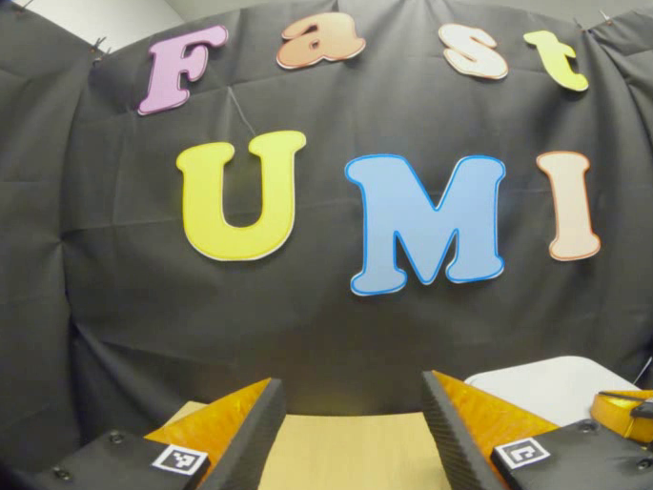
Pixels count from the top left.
[INFO] estimated depth of the spot at (x=234, y=208) (cm): 77
[INFO] depth at the spot at (x=252, y=286) (cm): 72
[INFO] d(the spot at (x=252, y=286), the spot at (x=525, y=117)) (cm): 95
[INFO] Euclidean the spot at (x=234, y=208)–the spot at (x=503, y=255) (cm): 71
[INFO] camera depth of the spot at (x=503, y=255) (cm): 68
[INFO] the spot at (x=222, y=374) z-depth (cm): 71
[INFO] the spot at (x=152, y=380) → the spot at (x=222, y=374) length (cm): 28
